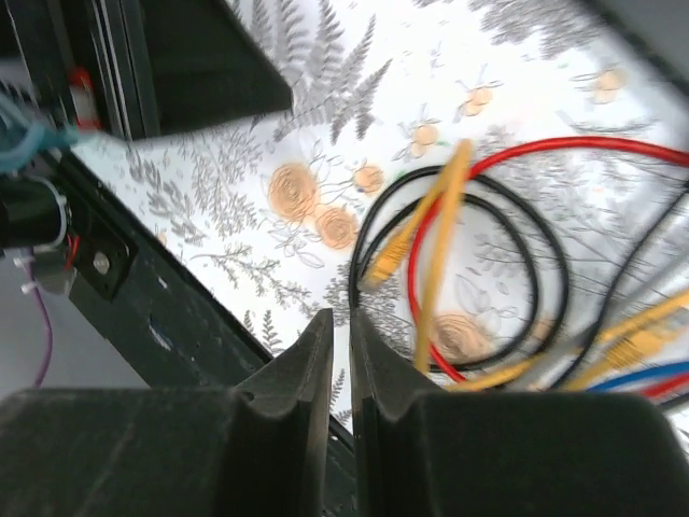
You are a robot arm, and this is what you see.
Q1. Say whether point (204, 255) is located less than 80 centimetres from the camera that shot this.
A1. yep

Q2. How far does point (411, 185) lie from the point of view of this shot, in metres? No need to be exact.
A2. approximately 0.26 metres

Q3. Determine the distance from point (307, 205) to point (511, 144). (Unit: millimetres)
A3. approximately 134 millimetres

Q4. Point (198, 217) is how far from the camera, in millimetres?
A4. approximately 335 millimetres

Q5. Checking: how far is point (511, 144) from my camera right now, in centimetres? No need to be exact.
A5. approximately 23 centimetres

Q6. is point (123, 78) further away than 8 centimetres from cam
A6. yep

